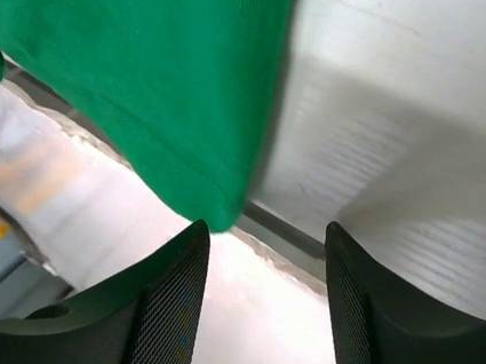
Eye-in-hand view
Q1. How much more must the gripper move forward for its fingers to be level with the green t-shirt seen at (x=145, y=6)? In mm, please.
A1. About 32 mm, forward only.

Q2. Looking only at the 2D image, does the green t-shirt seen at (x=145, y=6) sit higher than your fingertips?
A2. Yes.

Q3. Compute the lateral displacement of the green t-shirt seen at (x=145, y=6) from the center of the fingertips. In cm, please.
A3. Roughly 3.2 cm left for the green t-shirt seen at (x=145, y=6).

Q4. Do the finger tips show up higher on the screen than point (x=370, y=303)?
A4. Yes.

